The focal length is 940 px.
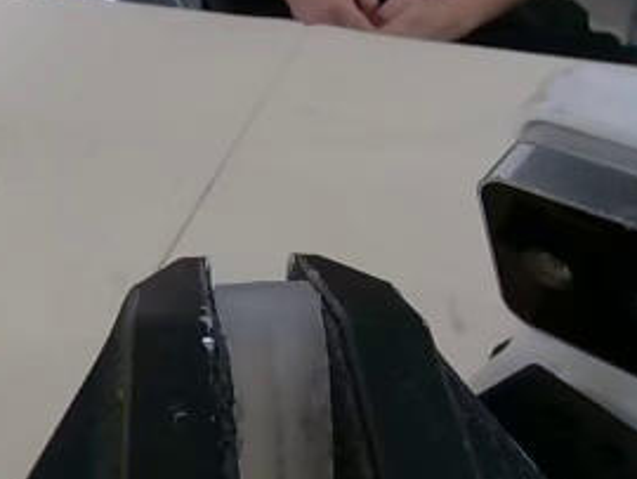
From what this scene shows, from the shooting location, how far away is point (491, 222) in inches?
6.56

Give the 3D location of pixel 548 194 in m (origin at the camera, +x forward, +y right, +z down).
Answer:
(0.155, 0.036, -0.007)

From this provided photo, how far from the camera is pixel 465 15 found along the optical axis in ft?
3.33

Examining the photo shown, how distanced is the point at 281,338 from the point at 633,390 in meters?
0.14

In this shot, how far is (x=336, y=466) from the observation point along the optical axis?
7.7cm

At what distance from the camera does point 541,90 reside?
168 millimetres

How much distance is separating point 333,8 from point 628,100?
84.1 cm

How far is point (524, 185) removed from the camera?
0.16 meters

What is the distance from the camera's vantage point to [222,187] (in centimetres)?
51.7

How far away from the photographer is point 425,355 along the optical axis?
0.08 meters

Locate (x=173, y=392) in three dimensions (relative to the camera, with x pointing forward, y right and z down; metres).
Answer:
(0.071, -0.011, 0.012)

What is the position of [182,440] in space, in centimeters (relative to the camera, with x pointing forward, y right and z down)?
(6.6, -1.0, 1.4)

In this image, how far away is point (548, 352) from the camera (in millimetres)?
215

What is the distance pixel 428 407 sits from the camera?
0.242ft
